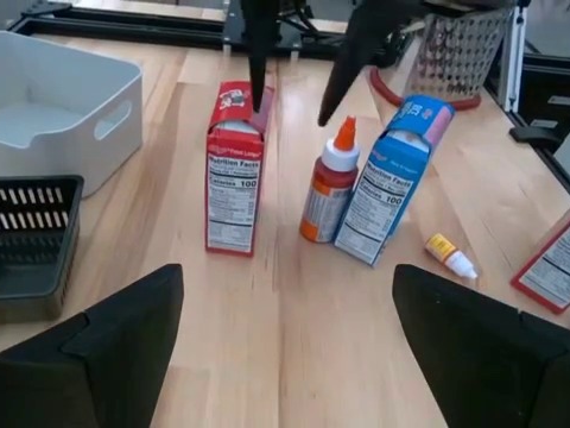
Please say whether the blue box at [390, 178] appears left or right of the small upright red box at [233, 167] in the photo.
right
in this photo, which way does the small upright red box at [233, 167] have to slide to end up at the orange-capped bottle: right or left?
right
Would a 300 mm forward shift leave the gripper's fingertips beyond the small upright red box at [233, 167]? (Y/N)
Y
Determine whether a 80 mm forward translation of the gripper moves the fingertips beyond the point level with the orange-capped bottle. (Y/N)
N
